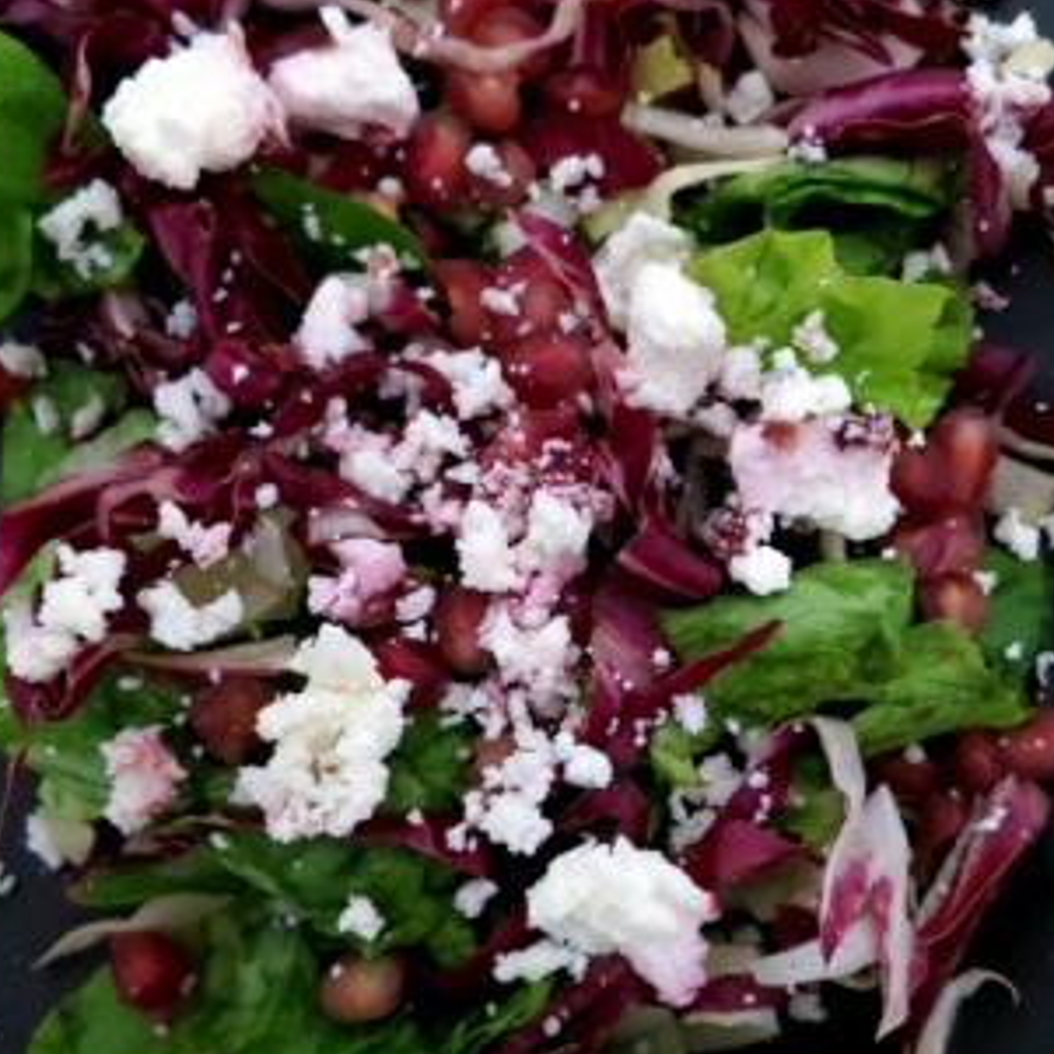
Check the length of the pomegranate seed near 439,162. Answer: 1.1 centimetres
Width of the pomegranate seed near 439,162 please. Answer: 0.7 centimetres
